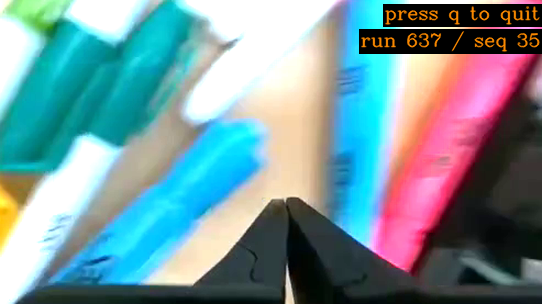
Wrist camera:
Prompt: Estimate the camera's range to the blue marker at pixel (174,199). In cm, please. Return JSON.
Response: {"answer_cm": 9}

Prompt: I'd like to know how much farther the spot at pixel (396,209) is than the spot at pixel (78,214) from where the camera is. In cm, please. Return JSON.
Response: {"answer_cm": 7}

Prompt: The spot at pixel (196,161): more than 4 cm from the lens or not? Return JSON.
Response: {"answer": true}

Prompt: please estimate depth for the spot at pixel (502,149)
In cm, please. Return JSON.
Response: {"answer_cm": 16}

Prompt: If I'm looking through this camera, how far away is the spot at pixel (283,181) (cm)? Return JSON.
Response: {"answer_cm": 13}

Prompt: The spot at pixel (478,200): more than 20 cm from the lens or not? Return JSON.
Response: {"answer": false}

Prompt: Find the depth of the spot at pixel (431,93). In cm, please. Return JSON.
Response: {"answer_cm": 15}

